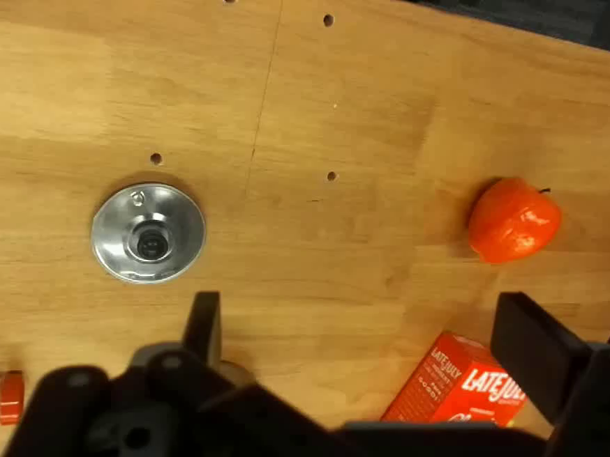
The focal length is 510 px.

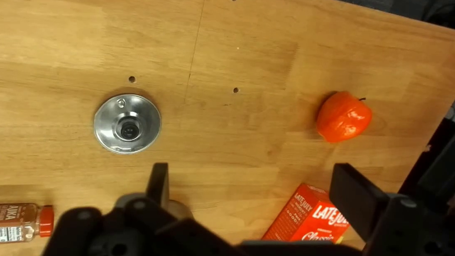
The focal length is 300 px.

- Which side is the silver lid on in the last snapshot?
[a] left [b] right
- [a] left
